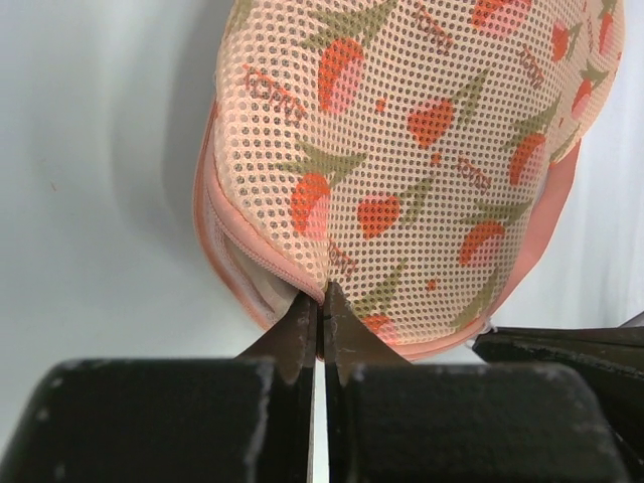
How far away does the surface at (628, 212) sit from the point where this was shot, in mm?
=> I'd say 400 mm.
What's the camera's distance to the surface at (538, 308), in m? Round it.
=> Depth: 0.31 m.
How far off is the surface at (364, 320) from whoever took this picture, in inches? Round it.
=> Around 7 in.
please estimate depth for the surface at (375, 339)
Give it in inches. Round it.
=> The depth is 4 in.
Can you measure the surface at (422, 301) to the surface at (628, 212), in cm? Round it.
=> Close to 35 cm.
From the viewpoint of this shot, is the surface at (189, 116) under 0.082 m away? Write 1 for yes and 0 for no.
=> 0
